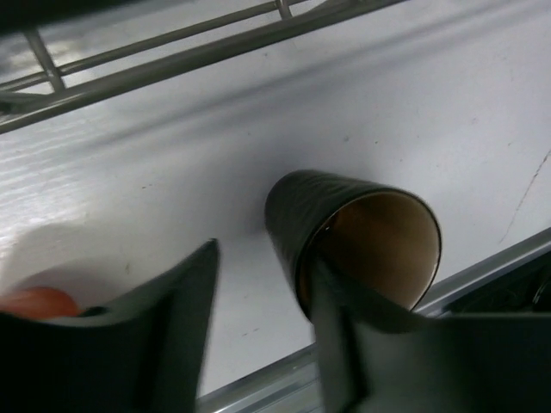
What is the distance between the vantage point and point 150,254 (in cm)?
18.9

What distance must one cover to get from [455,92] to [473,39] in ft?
0.110

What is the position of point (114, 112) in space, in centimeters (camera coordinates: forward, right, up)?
(16.3, -7.7, 4.7)

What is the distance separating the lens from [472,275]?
280 millimetres

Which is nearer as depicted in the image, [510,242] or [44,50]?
[44,50]

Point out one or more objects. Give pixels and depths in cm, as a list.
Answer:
- dark brown mug (353, 233): 19.7 cm
- tabletop (430, 103): 21.7 cm

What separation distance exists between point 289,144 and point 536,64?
0.192 meters

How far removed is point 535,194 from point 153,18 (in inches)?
12.15

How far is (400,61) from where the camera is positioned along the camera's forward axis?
7.95 inches

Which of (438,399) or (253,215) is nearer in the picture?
(438,399)

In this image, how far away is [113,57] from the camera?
0.510 feet

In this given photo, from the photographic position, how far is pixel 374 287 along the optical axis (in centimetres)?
16.7

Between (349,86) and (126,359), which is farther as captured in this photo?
(349,86)

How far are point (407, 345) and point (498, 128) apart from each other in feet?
0.846

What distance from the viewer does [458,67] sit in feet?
0.709

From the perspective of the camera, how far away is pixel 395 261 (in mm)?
166

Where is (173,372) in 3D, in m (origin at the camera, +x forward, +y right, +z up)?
(0.088, -0.027, -0.043)

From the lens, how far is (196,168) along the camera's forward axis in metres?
0.183
